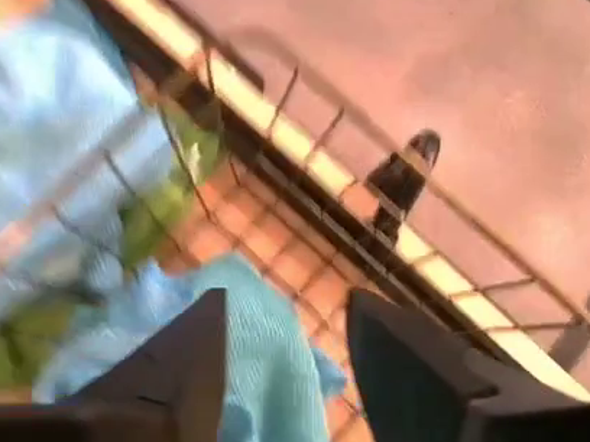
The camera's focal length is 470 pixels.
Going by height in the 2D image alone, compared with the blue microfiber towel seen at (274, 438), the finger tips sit higher.
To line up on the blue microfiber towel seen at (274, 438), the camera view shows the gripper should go down.
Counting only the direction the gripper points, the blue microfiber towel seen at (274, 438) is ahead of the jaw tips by 6.0 centimeters.
